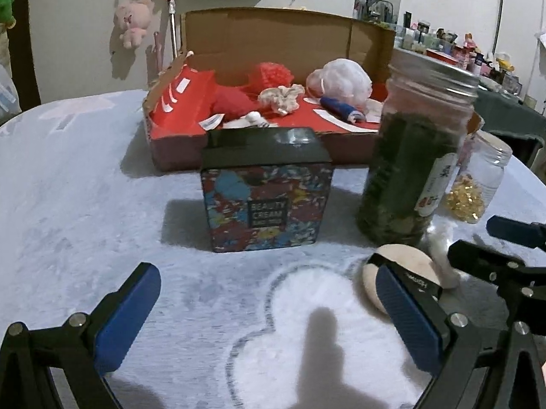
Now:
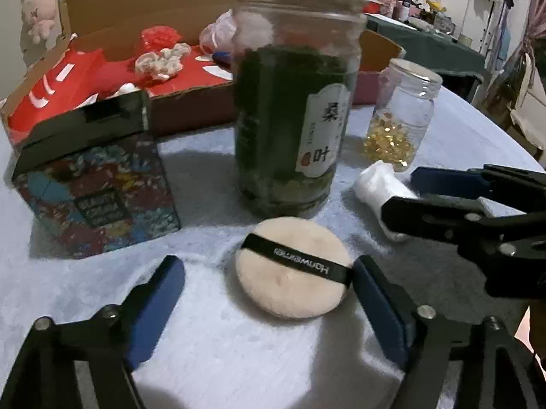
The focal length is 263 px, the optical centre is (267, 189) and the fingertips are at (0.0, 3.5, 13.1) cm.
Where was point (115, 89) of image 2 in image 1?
[241, 114]
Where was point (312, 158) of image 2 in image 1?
[427, 202]
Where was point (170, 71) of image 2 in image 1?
[289, 108]
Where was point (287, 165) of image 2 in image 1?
[409, 205]
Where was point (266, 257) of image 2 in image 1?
[386, 272]
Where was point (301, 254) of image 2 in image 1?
[410, 272]
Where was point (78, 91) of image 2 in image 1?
[202, 106]
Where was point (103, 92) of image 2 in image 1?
[230, 113]
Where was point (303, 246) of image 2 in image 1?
[411, 267]
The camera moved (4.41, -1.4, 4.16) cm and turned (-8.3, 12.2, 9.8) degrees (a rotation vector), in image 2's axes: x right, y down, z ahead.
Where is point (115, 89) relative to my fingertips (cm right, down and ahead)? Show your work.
Match in image 1: (241, 114)
Lens distortion: too large to triangulate
Depth ≈ 21.0 cm
Right of the camera ≈ -14.8 cm
Down from the camera ≈ -9.7 cm
From the fingertips = (right, down, depth) - fingertips = (-14.8, -9.7, 21.0) - (0.0, 3.5, 13.1) = (-14.8, -13.2, 7.9) cm
Would closing now pinch that exact spot? no
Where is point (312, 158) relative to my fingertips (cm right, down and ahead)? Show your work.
Match in image 1: (427, 202)
Lens distortion: too large to triangulate
Depth ≈ 11.4 cm
Right of the camera = (x - centre x) * depth / focal length = (312 - 267) * 11.4 / 263 = 2.0 cm
Down from the camera = (y - centre y) * depth / focal length = (158 - 189) * 11.4 / 263 = -1.3 cm
From the fingertips = (right, down, depth) - fingertips = (2.0, -1.3, 11.4) - (0.0, 3.5, 13.1) = (2.0, -4.8, -1.7) cm
Would closing now pinch that exact spot? no
